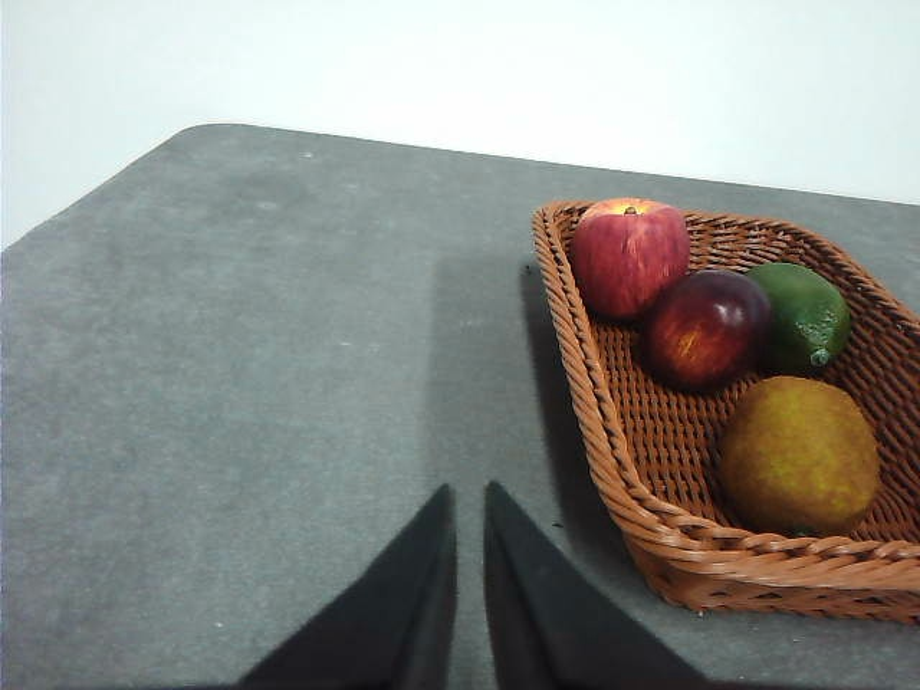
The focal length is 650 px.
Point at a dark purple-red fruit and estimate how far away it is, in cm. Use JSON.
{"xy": [705, 325], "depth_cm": 32.1}
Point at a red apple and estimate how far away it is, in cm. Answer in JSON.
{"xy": [628, 255], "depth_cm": 36.2}
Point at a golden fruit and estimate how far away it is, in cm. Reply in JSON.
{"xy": [801, 453], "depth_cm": 25.0}
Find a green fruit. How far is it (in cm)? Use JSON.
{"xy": [801, 315], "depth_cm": 34.3}
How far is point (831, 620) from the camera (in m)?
0.249
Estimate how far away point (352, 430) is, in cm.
30.5
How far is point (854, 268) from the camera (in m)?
0.387
